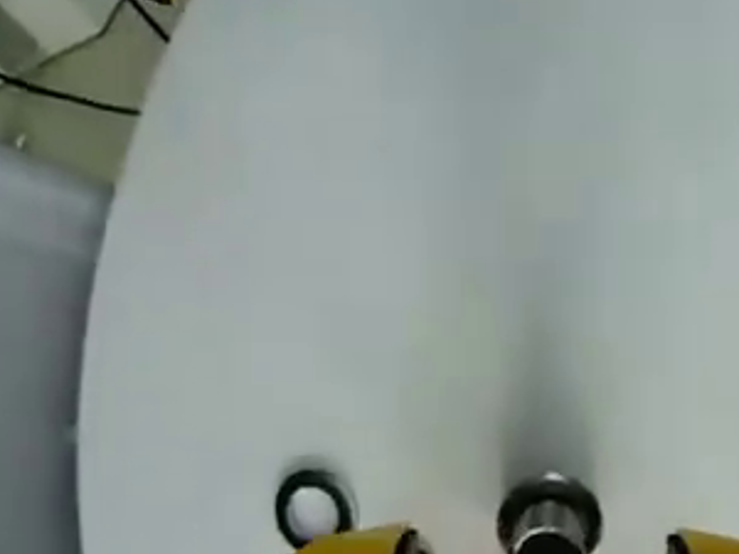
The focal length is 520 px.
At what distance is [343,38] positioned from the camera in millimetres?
262

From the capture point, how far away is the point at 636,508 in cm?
15.1

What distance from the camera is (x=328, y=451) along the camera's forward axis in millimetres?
195

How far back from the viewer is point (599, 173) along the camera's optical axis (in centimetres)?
19.3

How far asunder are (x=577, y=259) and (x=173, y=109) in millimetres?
245

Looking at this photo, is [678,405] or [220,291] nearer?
[678,405]

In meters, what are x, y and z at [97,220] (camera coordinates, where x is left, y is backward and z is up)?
(0.173, -0.295, 0.036)

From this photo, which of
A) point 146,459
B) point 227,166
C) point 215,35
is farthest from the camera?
point 215,35

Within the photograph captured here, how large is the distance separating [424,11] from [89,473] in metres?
0.296

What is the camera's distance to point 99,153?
4.842 ft

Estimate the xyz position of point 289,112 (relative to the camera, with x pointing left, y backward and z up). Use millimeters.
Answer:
(44, -256, 82)

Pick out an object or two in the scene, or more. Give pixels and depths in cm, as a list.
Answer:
- large bolt (550, 537): 10.3 cm

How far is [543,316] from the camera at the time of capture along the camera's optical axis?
183mm

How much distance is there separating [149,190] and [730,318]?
0.289 m

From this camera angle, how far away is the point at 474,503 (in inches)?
6.74

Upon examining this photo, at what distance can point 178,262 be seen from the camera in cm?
25.0

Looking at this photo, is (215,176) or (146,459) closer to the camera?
(146,459)

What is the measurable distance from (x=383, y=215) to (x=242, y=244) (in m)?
0.069
